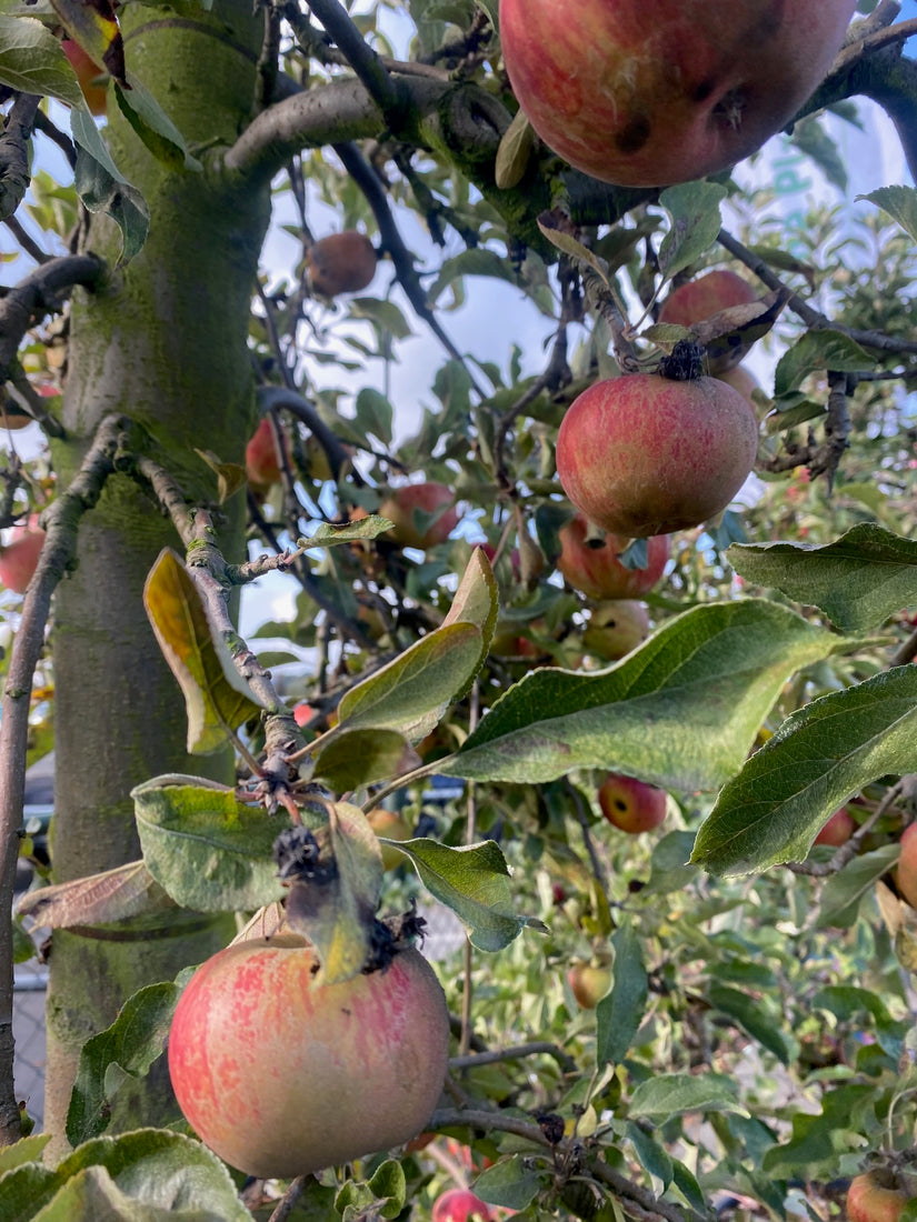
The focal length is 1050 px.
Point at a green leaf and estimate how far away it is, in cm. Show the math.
Location: (646, 691)
Edge pixels: (444, 771), (840, 643)
Apparent size = √((840 - 444)² + (771 - 643)²) = 416 px
Physical size ≈ 10.9 cm
Depth = focal length · physical size / apparent size = 1050 · 10.9 / 416 = 27.5 cm
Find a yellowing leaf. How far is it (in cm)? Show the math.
Location: (195, 655)
Edge pixels: (160, 552), (223, 743)
Apparent size = √((223 - 160)² + (743 - 552)²) = 201 px
Physical size ≈ 5.4 cm
Depth = focal length · physical size / apparent size = 1050 · 5.4 / 201 = 28.2 cm
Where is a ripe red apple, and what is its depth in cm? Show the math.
Location: (306, 1055)
Edge pixels: (169, 1063), (448, 1051)
Apparent size = √((448 - 169)² + (1063 - 1051)²) = 279 px
Physical size ≈ 7.2 cm
Depth = focal length · physical size / apparent size = 1050 · 7.2 / 279 = 27.1 cm
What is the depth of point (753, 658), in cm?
26.9
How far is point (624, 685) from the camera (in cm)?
28.5
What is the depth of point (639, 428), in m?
0.395
